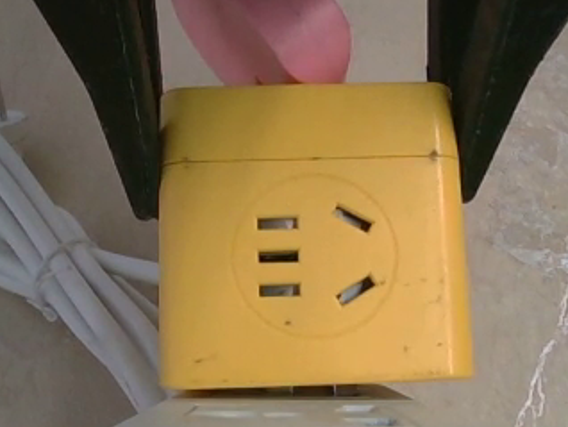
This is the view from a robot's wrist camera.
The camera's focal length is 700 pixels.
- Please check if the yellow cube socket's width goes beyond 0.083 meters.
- No
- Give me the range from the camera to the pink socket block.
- 0.135 meters
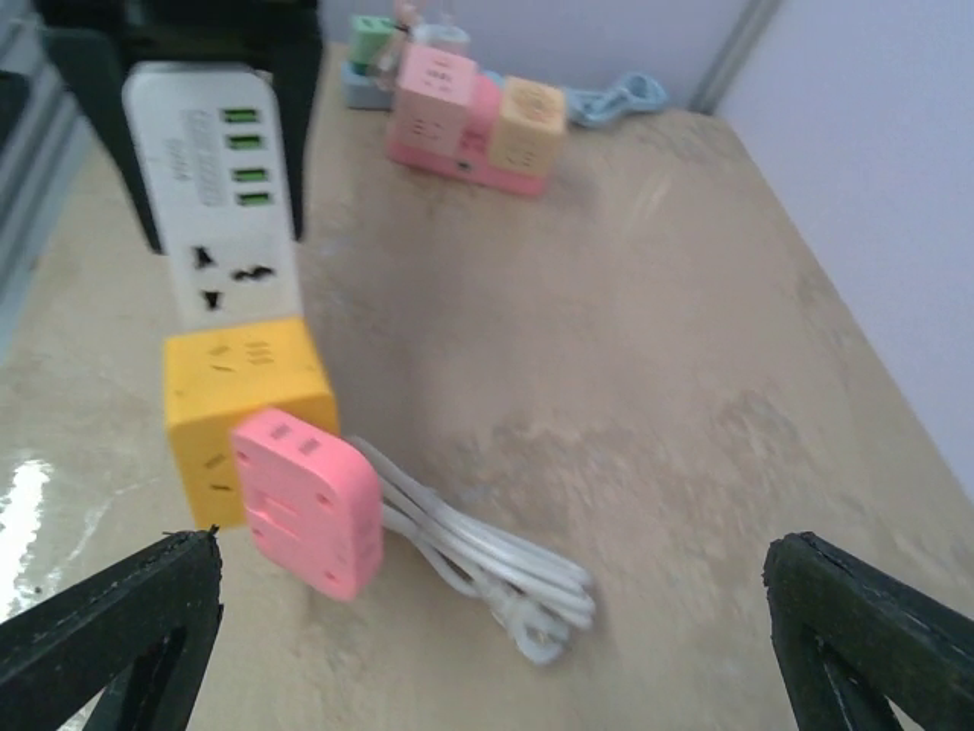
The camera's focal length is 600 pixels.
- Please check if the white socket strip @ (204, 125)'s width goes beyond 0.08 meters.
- No
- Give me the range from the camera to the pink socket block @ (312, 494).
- 0.194 meters
